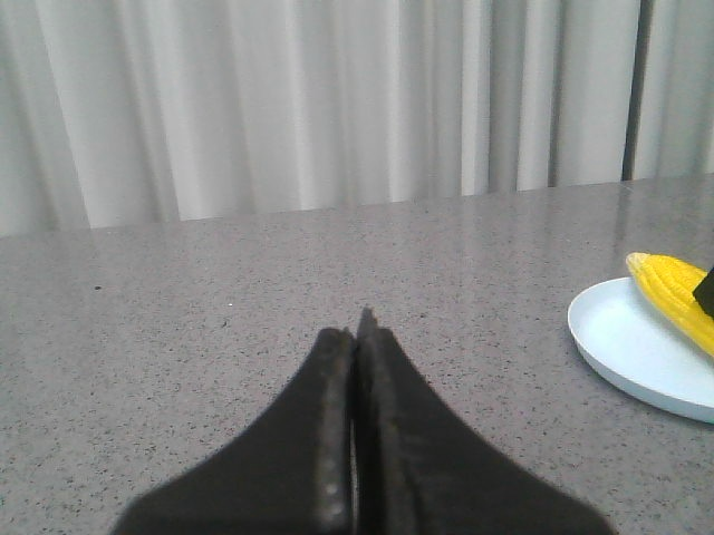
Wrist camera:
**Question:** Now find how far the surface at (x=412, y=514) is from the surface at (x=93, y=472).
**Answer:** Just about 13.7 inches.

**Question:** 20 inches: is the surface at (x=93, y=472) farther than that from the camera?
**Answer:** no

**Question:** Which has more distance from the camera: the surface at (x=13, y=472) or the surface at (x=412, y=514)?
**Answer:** Probably the surface at (x=13, y=472).

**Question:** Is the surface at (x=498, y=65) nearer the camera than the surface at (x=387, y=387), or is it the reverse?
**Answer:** Should be the surface at (x=387, y=387).

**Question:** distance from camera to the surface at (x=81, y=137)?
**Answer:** The camera is 28.7 inches from the surface at (x=81, y=137).

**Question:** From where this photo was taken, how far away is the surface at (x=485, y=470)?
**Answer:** 2.7 inches from the camera.

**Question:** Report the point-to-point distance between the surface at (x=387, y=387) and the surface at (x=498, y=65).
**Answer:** It comes to 29.6 inches.

